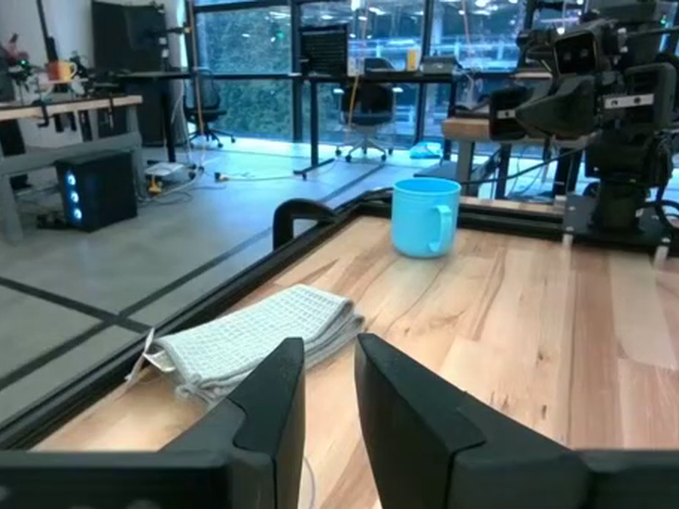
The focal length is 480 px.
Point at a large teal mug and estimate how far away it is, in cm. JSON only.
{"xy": [425, 201], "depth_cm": 59.3}
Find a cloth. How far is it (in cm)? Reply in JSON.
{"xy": [216, 350], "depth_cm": 40.6}
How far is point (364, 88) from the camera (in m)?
4.689
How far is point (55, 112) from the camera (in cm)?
313.5
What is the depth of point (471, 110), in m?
2.108
